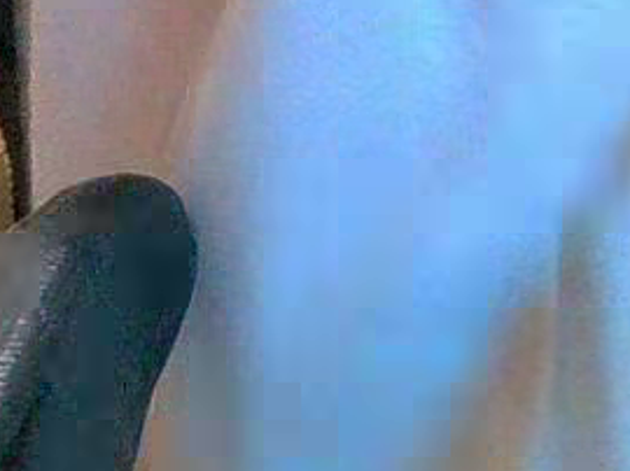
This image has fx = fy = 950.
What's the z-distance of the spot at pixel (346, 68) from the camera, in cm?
The spot at pixel (346, 68) sits about 9.6 centimeters away.
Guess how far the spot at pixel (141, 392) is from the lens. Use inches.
Looks like 3.5 inches.
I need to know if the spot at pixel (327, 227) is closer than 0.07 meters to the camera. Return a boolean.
False
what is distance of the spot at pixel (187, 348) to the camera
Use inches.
Its depth is about 4.3 inches.
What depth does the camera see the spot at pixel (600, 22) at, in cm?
It's 9.9 centimeters away.
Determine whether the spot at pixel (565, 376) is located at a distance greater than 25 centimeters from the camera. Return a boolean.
False
